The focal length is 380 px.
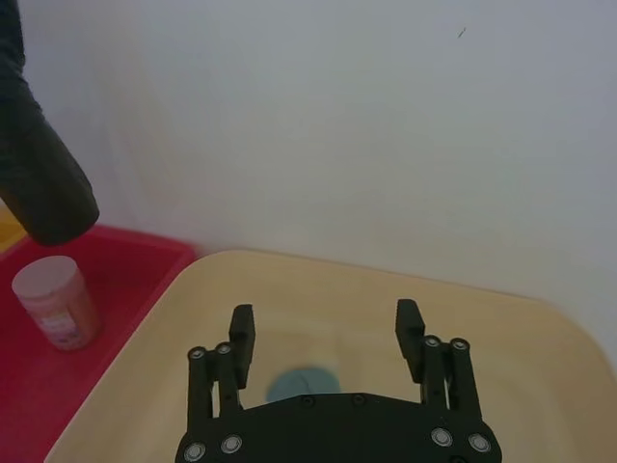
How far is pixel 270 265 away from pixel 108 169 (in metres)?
0.185

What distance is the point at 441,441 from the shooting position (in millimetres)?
96

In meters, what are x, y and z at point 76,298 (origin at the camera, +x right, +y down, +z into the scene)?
(-0.207, 0.059, 0.333)

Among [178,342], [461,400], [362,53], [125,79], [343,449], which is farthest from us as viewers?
[178,342]

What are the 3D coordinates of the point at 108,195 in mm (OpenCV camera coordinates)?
(-209, -38, 390)

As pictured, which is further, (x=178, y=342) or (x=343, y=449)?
(x=178, y=342)

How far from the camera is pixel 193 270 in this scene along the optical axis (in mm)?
350

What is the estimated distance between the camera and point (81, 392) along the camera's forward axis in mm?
252

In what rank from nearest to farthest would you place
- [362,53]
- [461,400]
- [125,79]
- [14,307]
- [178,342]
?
[461,400], [362,53], [125,79], [178,342], [14,307]

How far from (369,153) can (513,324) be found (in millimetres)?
201

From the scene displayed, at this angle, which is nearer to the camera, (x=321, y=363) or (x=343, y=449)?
(x=343, y=449)

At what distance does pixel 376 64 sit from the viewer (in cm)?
25.2

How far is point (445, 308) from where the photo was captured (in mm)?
346

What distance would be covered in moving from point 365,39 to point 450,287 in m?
0.215

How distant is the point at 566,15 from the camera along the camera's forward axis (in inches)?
8.26

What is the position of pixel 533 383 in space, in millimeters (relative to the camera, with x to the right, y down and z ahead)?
(202, 137, 338)

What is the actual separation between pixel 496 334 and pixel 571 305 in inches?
2.58

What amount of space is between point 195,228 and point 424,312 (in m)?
0.241

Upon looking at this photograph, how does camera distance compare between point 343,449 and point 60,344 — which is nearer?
point 343,449

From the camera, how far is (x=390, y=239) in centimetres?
33.4

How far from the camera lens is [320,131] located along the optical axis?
291mm

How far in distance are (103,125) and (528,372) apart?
0.448 m

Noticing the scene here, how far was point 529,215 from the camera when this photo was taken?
285 mm
